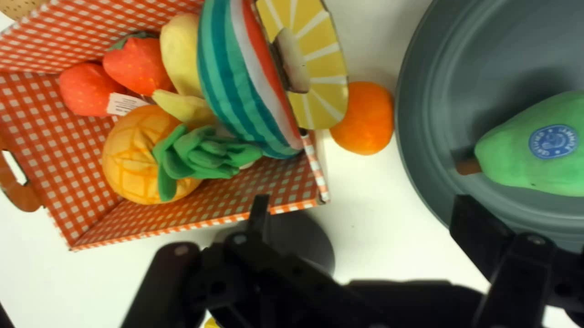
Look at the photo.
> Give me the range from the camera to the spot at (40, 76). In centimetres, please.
31.3 cm
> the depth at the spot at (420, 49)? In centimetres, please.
22.8 cm
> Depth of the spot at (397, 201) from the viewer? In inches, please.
11.9 in
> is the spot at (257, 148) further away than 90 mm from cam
yep
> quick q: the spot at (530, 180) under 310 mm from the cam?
yep
